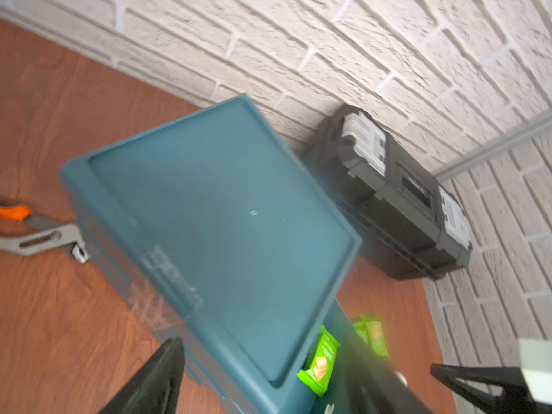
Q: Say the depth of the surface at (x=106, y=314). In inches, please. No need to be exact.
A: 12
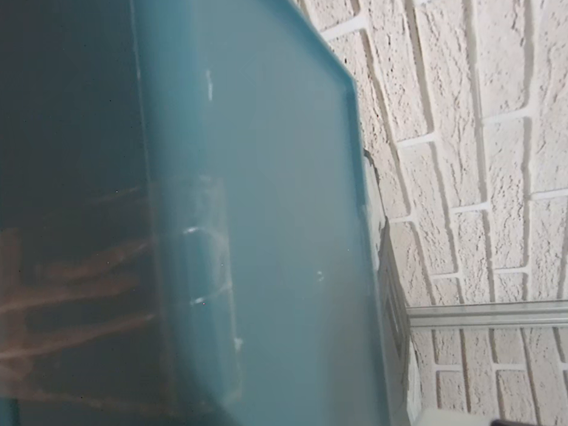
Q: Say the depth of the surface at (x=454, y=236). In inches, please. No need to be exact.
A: 31
